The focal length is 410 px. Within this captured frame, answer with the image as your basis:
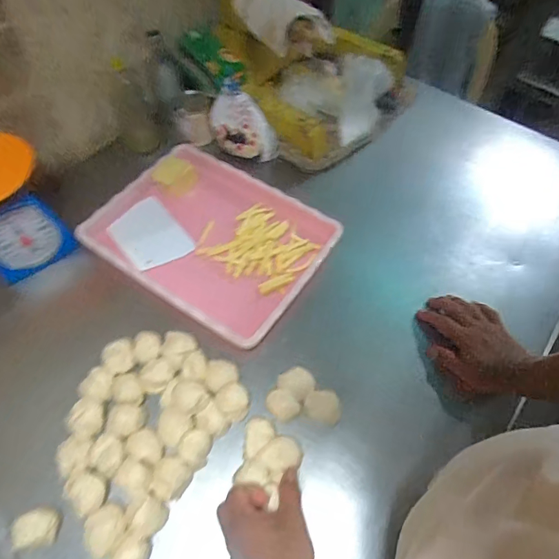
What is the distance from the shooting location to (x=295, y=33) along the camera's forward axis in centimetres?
65.9

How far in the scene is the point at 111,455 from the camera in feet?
1.708

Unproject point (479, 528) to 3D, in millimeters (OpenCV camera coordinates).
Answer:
(138, 172, 286)

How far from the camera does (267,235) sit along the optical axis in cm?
71.5

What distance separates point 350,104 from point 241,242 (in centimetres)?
38.1

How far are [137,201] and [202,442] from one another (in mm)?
454

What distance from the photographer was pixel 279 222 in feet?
2.407

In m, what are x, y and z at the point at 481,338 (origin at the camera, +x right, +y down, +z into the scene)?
(0.293, 0.086, 0.601)

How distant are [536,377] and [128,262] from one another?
622 millimetres

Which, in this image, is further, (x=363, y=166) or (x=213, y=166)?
(x=363, y=166)

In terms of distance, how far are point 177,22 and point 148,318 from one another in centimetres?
57.5

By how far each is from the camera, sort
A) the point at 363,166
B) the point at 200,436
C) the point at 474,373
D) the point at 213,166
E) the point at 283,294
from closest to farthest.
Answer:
the point at 200,436
the point at 474,373
the point at 283,294
the point at 213,166
the point at 363,166

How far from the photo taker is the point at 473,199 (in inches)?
34.16

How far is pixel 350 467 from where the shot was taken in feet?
1.776

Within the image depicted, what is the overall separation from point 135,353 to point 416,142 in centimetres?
73.2

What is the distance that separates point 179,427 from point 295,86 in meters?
0.635

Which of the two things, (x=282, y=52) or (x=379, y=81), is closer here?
(x=282, y=52)

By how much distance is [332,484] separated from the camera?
1.745 ft

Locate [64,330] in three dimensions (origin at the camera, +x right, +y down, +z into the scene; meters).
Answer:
(-0.351, 0.083, 0.679)

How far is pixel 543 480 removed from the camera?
0.276 metres

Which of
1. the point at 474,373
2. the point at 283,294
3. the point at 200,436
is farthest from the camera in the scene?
the point at 283,294

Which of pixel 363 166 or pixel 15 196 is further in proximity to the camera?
pixel 363 166

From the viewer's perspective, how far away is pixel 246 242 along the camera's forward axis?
70.5 cm
